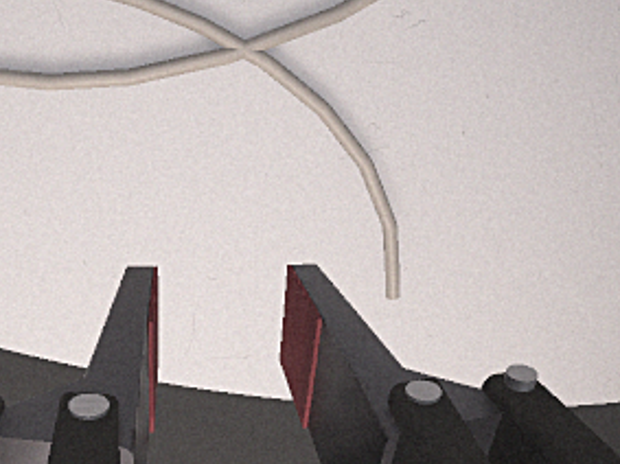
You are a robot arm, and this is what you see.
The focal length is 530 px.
Distance from point column 255, row 75 to point column 362, row 22?
A) 81 mm B) 49 mm
B)
Length of the straight line joining point column 325, row 77 and point column 327, row 40?
A) 28 mm B) 104 mm C) 15 mm D) 54 mm
C)
distance from camera to point column 327, row 40?
A) 129 mm B) 197 mm
B)
Under 90 mm from the camera, point column 325, row 77?
A) No B) Yes
A)
Can you tell how far point column 362, row 22 is from the camera?
A) 199 mm B) 382 mm
A)
depth from camera for point column 255, row 75
A) 194 mm B) 412 mm
A)
